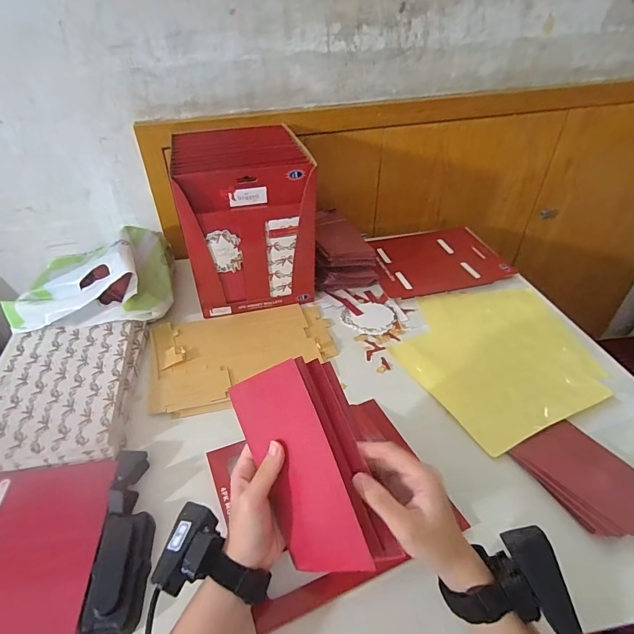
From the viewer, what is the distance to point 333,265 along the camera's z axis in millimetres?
694

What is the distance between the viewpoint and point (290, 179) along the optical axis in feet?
1.895

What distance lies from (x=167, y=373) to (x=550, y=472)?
510 mm

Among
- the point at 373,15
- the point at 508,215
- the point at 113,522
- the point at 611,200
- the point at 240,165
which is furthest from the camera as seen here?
the point at 611,200

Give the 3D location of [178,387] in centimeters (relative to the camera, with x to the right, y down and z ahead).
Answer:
(-20.2, 10.4, 54.1)

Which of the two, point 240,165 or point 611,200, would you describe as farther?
point 611,200

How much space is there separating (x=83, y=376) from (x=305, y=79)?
2.086 feet

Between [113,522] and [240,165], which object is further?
[240,165]

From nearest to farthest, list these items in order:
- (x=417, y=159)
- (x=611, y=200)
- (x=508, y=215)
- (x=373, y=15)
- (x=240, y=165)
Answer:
(x=240, y=165) → (x=373, y=15) → (x=417, y=159) → (x=508, y=215) → (x=611, y=200)

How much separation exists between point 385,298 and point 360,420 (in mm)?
290

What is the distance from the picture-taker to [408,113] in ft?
2.620

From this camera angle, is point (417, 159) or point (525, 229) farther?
point (525, 229)

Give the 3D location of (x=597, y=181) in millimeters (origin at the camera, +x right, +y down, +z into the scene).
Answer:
(728, -348, 1097)

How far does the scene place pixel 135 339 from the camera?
608mm

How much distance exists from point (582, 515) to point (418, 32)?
0.795 meters

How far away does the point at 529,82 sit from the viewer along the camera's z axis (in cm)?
85.2

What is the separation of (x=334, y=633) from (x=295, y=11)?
0.864 m

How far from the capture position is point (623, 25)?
0.834m

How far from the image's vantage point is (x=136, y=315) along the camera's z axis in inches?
22.11

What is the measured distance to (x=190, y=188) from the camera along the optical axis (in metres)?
0.549

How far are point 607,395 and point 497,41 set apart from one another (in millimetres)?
672

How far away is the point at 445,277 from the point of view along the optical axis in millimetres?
765

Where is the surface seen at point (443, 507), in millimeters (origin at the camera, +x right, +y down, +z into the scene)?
(101, 155, 308)
